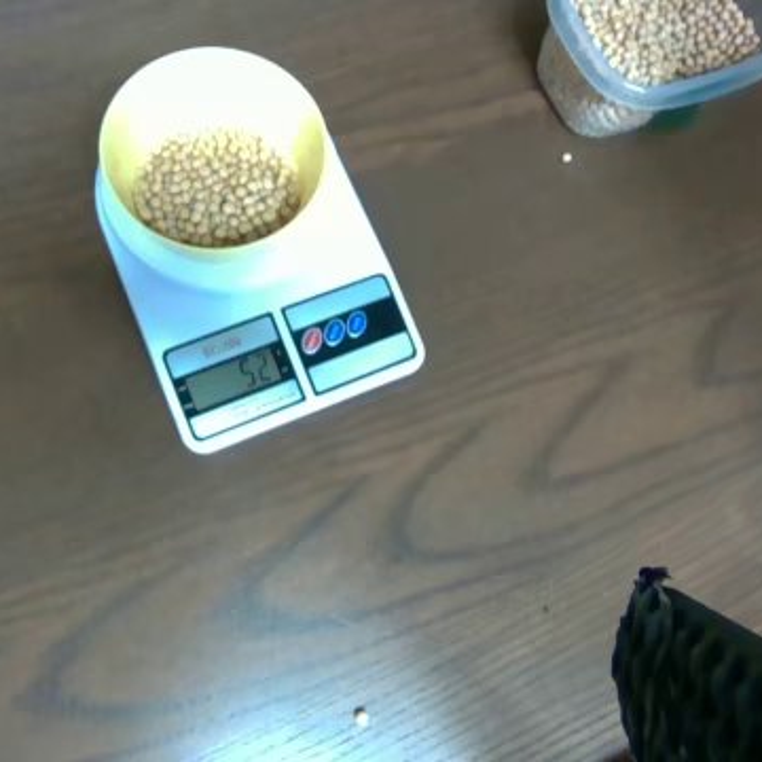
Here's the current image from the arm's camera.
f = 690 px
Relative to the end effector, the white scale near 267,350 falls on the left.
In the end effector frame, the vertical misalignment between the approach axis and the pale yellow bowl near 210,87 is 2.0 inches up.
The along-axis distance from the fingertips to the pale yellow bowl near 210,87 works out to 13.5 inches.
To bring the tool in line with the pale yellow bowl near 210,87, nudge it left.
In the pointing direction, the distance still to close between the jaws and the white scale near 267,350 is 11.6 inches.
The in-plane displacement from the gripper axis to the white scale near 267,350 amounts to 0.8 inches left and 3.4 inches down.
